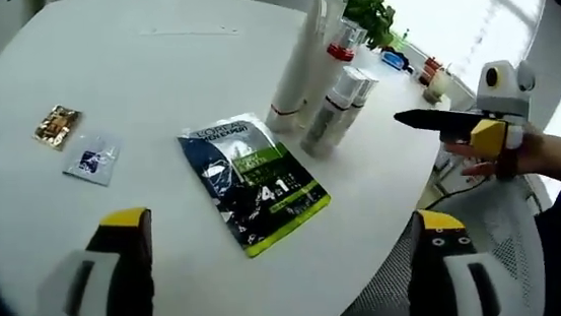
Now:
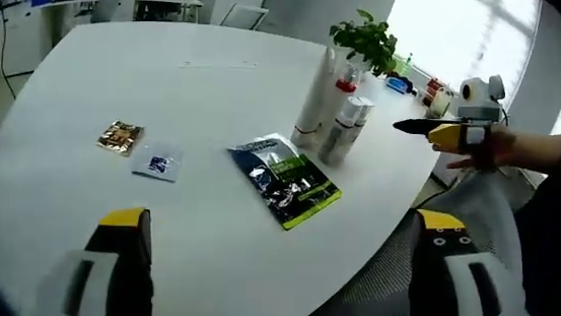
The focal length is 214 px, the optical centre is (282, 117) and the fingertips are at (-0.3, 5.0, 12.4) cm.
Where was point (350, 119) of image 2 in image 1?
[346, 97]
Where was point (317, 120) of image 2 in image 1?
[300, 97]
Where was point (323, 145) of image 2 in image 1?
[308, 131]
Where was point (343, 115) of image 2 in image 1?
[336, 92]
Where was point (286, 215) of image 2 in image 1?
[251, 236]
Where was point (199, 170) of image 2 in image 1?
[139, 168]
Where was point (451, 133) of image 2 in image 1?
[493, 135]
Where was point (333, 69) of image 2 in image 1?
[324, 29]
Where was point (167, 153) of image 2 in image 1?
[102, 146]
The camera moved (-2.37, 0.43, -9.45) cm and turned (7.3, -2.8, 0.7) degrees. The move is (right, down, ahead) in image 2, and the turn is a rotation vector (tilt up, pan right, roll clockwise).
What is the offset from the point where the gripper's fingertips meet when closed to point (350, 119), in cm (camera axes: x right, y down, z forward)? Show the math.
In image 1: (346, 97)
Lens distortion: small
Without the rotation = (346, 97) rotated by (-7.3, 2.8, -0.7) degrees = (357, 123)
Disparity in x = 357 − 350 = 7 px, too small to triangulate
Depth by eye ≈ 32.4 cm
Right of the camera ≈ 10.7 cm
Down from the camera ≈ 0.2 cm
From the fingertips = (right, down, depth) − fingertips = (10.7, 0.2, 32.4) − (-0.3, 5.0, 12.4) = (11.0, -4.8, 20.0) cm
Between the fingers? no
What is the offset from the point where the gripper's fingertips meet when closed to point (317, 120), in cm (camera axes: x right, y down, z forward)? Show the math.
In image 1: (300, 97)
Lens distortion: small
Without the rotation = (300, 97) rotated by (-7.3, 2.8, -0.7) degrees = (310, 124)
Disparity in x = 310 − 317 = -7 px, too small to triangulate
Depth by eye ≈ 36.4 cm
Right of the camera = (x − centre x) × depth / focal length = (317 − 282) × 36.4 / 214 = 6.0 cm
Down from the camera = (y − centre y) × depth / focal length = (120 − 117) × 36.4 / 214 = 0.5 cm
From the fingertips = (right, down, depth) − fingertips = (6.0, 0.5, 36.4) − (-0.3, 5.0, 12.4) = (6.3, -4.5, 24.0) cm
Between the fingers? no
